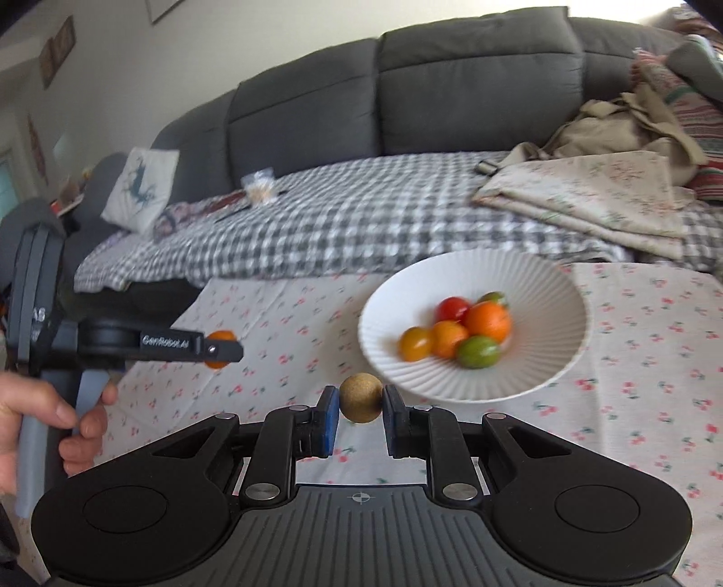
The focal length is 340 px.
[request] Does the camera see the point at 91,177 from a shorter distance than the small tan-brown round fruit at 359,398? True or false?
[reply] false
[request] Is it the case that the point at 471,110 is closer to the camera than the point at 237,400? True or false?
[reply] false
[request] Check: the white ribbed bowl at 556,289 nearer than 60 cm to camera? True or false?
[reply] true
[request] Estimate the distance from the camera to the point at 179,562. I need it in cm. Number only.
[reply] 3.5
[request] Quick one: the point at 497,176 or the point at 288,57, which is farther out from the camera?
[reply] point at 288,57
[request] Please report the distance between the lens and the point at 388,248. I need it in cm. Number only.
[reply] 45.6
